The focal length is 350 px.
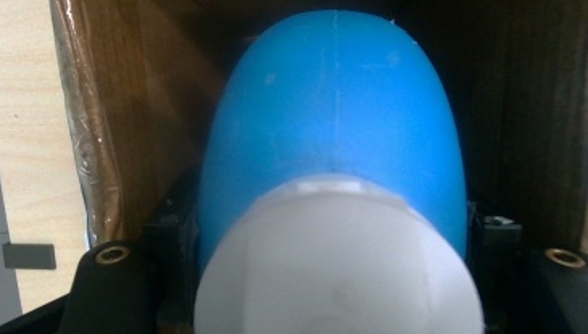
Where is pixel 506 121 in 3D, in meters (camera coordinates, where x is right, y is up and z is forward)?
(0.054, 0.012, 0.091)

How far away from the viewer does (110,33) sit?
0.076 m

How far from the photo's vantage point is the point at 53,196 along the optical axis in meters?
0.267

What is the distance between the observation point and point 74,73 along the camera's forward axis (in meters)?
0.065

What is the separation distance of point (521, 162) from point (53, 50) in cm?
29.8

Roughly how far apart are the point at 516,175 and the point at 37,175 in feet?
1.025

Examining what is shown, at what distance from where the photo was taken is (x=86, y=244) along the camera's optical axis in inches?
10.63

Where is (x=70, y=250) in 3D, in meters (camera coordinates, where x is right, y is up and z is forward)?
(-0.181, -0.068, 0.273)

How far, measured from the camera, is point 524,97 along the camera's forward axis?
0.275ft

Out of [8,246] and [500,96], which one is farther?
[8,246]

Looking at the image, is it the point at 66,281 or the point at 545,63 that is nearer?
the point at 545,63

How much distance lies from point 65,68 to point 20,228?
285mm

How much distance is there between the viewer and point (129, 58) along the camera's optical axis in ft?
0.276

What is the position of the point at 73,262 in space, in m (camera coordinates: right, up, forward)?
(-0.179, -0.077, 0.275)

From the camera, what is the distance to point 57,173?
0.865 ft

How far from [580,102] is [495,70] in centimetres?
3.0

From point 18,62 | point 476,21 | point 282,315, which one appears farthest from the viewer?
point 18,62

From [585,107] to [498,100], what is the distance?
0.092ft

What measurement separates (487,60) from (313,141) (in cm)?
6.0

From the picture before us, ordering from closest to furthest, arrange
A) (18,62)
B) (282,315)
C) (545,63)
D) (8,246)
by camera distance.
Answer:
1. (282,315)
2. (545,63)
3. (18,62)
4. (8,246)

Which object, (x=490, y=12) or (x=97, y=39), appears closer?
(x=97, y=39)

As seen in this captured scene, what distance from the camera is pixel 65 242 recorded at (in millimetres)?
272

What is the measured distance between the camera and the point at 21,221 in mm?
273
